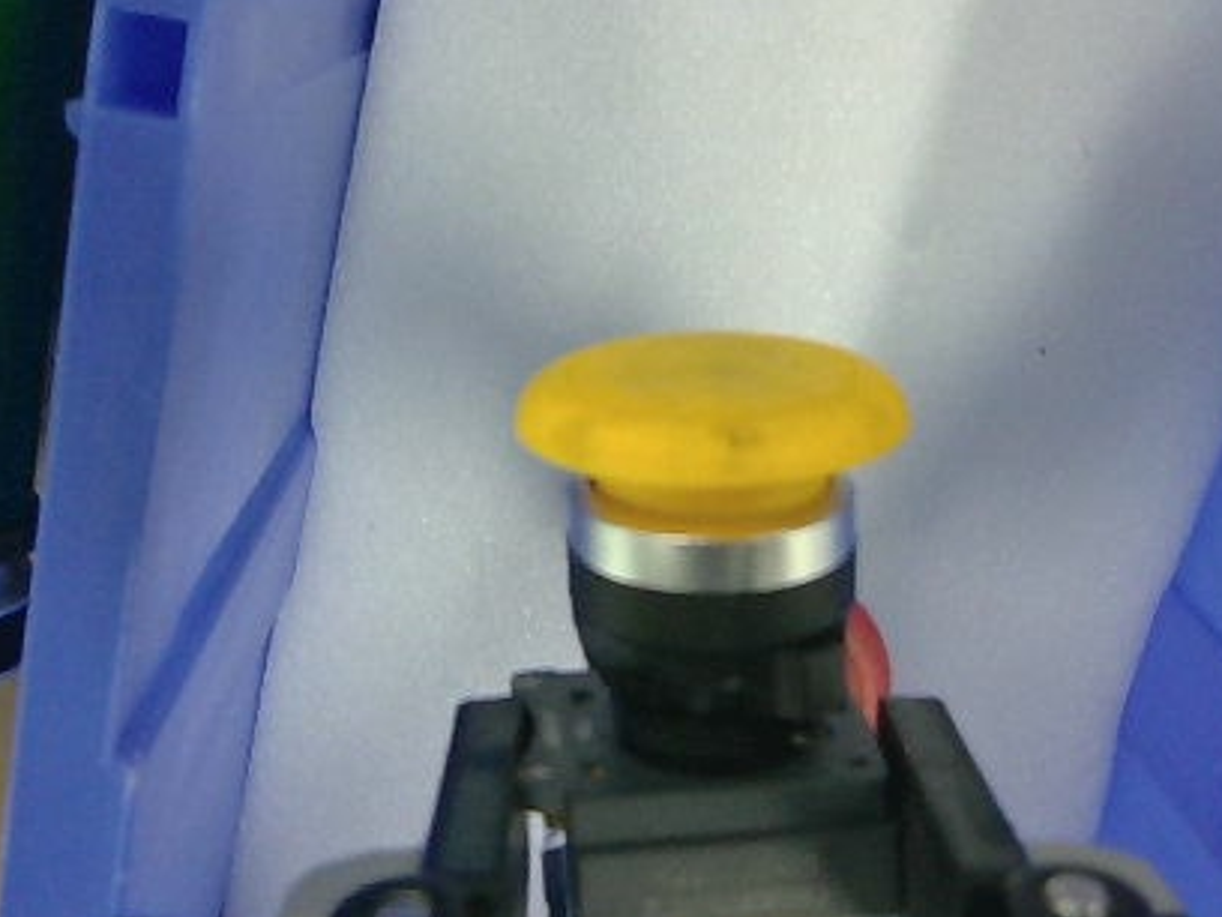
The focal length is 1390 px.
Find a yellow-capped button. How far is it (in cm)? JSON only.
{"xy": [720, 436], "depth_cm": 14.6}
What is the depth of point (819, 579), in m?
0.15
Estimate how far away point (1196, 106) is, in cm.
25.3
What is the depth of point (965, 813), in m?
0.13
